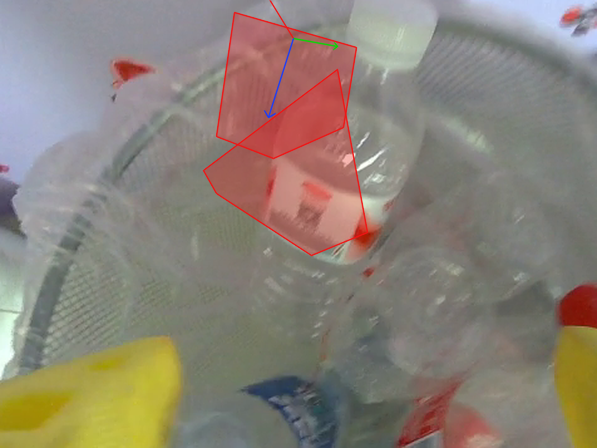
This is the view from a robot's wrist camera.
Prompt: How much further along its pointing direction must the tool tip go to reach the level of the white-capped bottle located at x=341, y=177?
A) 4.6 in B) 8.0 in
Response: A

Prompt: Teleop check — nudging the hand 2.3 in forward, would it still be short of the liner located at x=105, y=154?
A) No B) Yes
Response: B

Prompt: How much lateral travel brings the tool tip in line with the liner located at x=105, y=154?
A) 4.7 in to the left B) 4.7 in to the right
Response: A

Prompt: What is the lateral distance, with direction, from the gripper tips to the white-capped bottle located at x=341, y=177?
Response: 0.3 in to the left

